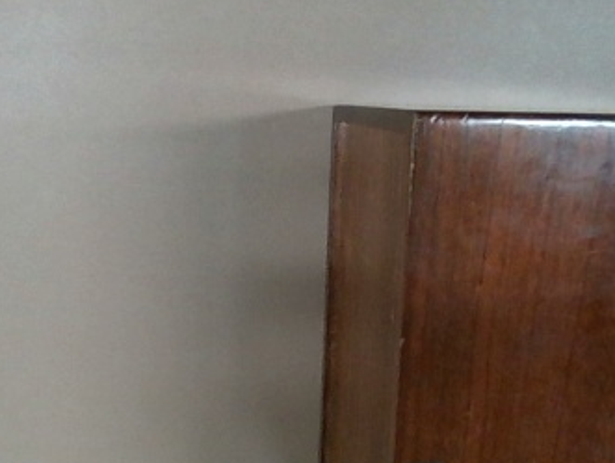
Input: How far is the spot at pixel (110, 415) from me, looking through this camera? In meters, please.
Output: It's about 0.566 meters away.
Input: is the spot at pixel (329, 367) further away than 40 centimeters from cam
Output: yes
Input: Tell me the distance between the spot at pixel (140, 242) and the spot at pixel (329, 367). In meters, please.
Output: Approximately 0.174 meters.
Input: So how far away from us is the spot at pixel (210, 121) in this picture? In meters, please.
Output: 0.537 meters from the camera.
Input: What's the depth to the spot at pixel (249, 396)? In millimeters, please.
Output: That's 580 millimeters.
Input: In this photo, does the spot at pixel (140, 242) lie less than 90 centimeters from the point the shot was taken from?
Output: yes
